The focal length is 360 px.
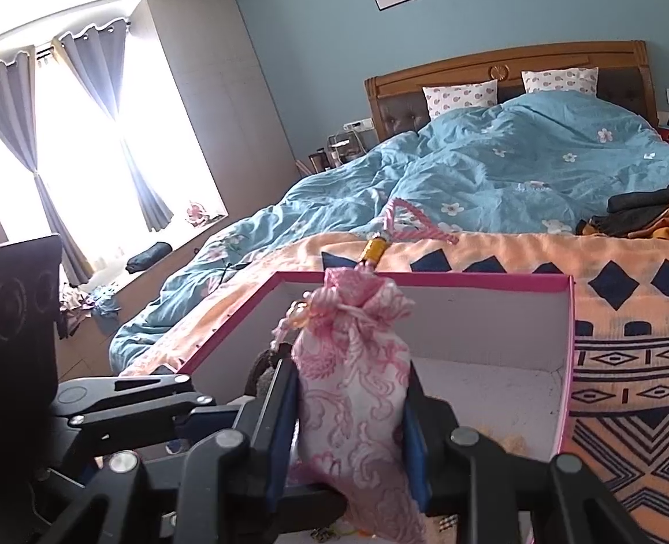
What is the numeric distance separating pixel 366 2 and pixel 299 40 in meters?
0.69

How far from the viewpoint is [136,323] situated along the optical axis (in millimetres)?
1061

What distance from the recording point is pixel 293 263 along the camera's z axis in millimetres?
673

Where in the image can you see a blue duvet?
(503, 174)

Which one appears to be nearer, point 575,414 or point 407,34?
point 575,414

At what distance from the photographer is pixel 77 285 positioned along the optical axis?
1.94 metres

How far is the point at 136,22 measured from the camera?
2006 mm

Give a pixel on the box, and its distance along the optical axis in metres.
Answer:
(567, 382), 0.155 metres

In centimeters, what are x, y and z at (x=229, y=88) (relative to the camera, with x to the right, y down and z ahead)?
(-86.6, -150.2, 253.7)

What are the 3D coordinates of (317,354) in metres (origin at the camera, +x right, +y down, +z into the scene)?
(-0.005, 0.026, 0.111)

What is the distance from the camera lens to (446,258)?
18.88 inches

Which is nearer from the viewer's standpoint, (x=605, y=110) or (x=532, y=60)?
(x=605, y=110)

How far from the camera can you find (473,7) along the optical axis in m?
1.51

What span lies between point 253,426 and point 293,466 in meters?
0.03

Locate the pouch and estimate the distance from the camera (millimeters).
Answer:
(359, 411), 96 millimeters

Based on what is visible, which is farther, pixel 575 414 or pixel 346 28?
pixel 346 28

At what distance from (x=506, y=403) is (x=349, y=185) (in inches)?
52.84

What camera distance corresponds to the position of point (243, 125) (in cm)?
268.6

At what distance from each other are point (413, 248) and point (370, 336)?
451 millimetres

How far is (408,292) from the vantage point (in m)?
0.30
